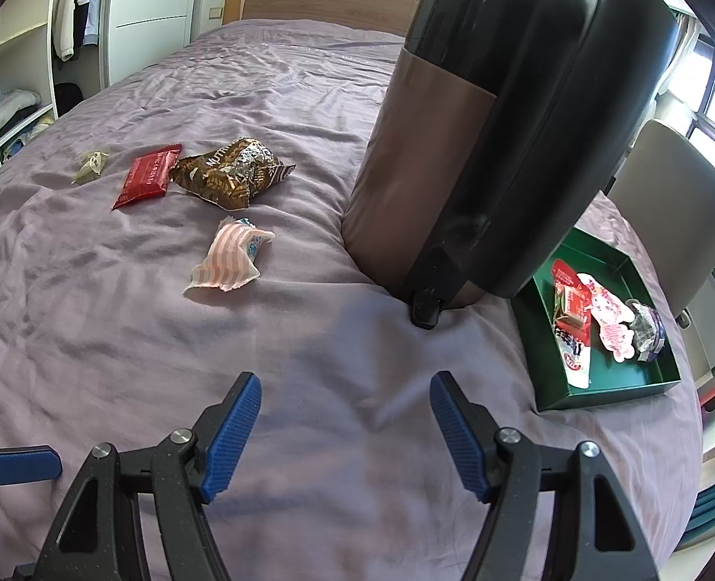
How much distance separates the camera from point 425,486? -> 12.9 cm
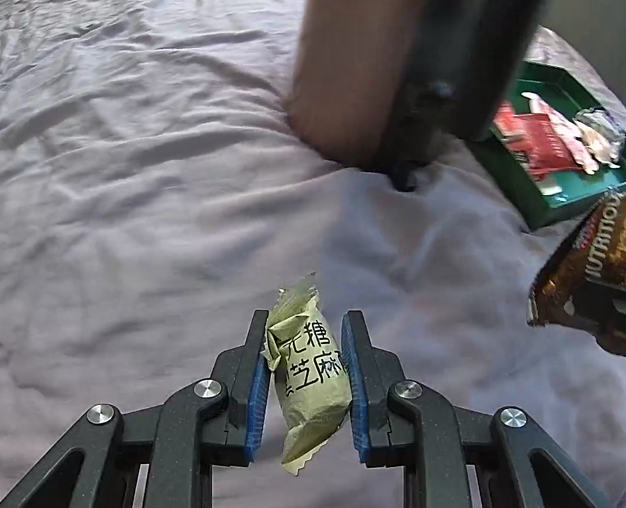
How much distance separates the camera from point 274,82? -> 30.2 cm
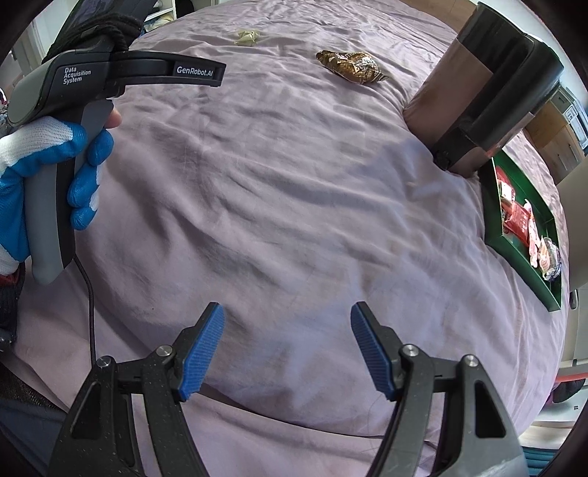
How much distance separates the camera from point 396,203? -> 19.5 cm
